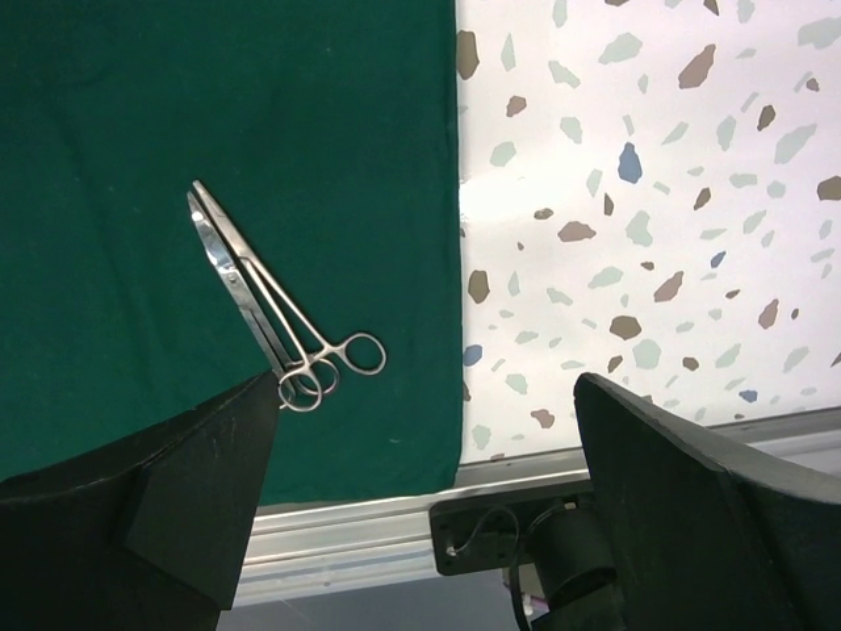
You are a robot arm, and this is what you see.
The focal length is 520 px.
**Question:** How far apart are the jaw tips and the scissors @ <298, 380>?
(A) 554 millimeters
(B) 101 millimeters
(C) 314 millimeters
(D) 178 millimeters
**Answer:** (D)

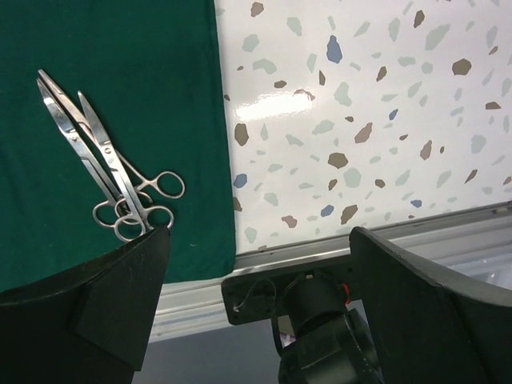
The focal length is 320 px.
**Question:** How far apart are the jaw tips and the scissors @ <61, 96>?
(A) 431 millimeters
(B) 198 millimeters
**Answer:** (B)

